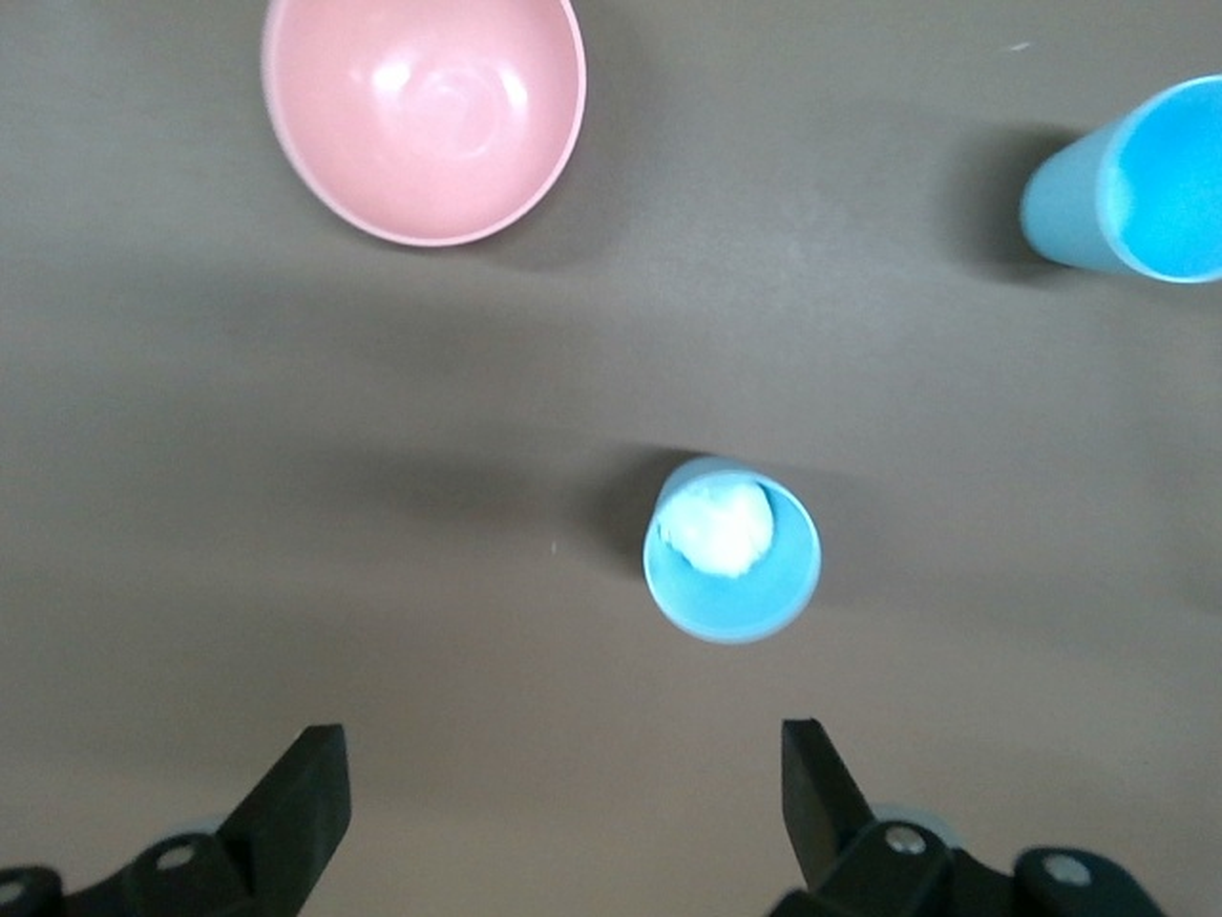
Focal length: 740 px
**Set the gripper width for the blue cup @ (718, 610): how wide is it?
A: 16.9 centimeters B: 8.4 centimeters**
B

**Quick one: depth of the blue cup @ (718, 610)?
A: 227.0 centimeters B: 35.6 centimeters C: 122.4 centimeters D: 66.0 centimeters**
B

